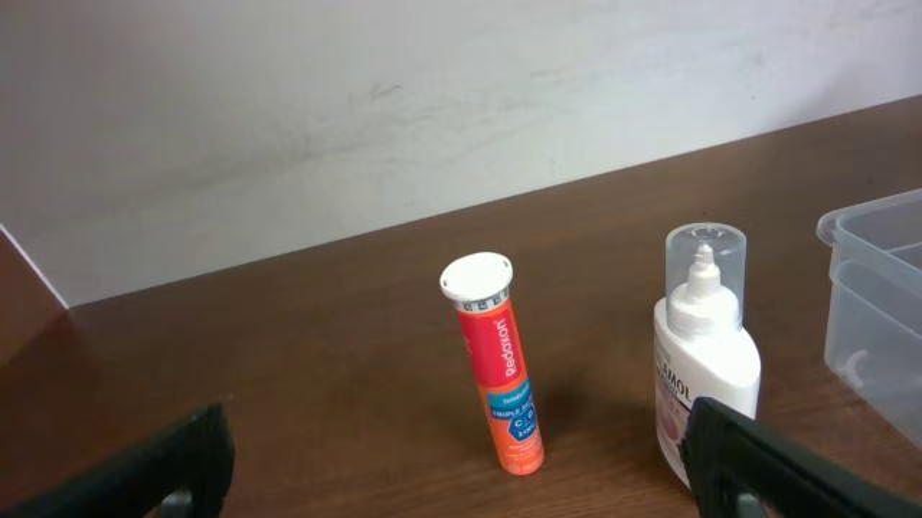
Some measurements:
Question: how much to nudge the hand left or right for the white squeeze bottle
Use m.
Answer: 0.105 to the right

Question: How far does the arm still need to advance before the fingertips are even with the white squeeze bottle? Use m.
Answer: 0.090

